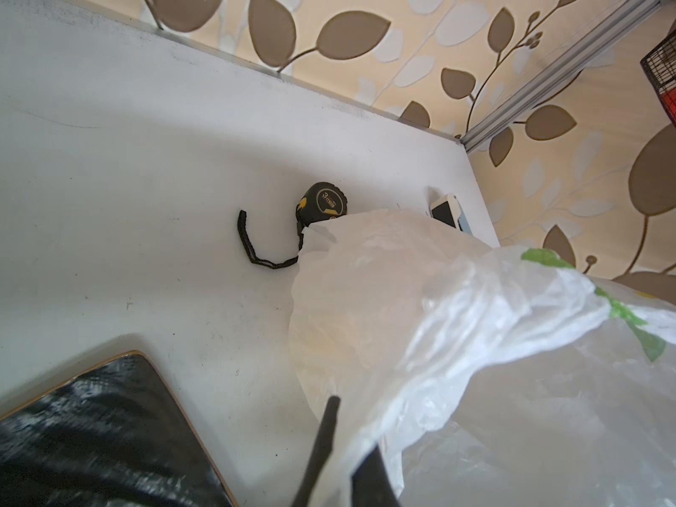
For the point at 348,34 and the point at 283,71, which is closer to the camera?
the point at 348,34

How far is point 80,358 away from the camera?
0.728 ft

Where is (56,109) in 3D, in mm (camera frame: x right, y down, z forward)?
(-261, -125, 273)

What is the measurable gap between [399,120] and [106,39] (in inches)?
19.12

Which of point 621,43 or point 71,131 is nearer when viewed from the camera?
point 71,131

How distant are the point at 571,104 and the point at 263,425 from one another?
0.767m

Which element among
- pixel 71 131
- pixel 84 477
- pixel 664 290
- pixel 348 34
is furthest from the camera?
pixel 664 290

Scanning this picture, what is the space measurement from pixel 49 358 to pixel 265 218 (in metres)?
0.211

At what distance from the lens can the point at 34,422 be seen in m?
0.189

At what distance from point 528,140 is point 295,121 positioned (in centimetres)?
54.9

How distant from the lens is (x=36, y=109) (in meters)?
0.264

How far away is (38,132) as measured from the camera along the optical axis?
0.259 meters

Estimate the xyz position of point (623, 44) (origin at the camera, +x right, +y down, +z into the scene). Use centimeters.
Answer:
(52.4, -35.8, 49.7)

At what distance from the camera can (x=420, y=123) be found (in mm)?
647

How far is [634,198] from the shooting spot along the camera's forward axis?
0.490 meters

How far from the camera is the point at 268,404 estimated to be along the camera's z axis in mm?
276

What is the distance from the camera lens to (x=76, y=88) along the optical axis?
28.7cm

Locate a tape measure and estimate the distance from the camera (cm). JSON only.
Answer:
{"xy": [324, 203], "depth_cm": 35.3}
